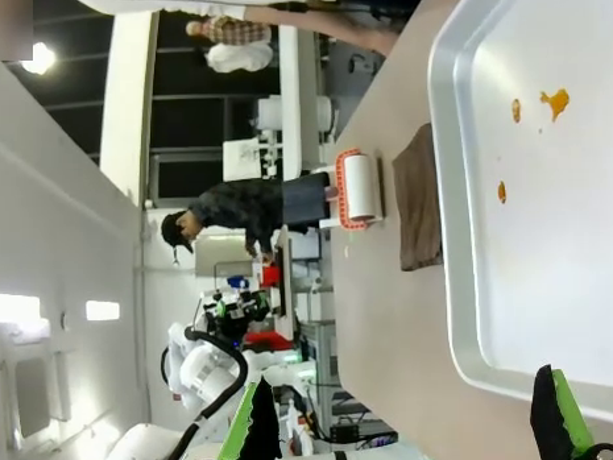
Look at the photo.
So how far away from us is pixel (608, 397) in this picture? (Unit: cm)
24.7 cm
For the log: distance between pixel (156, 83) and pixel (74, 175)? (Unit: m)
2.495 m
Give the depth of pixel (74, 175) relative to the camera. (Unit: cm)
368.0 cm
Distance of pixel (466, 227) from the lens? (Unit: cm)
46.8 cm
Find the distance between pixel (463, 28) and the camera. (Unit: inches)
17.1 in
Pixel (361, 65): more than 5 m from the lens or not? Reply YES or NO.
NO
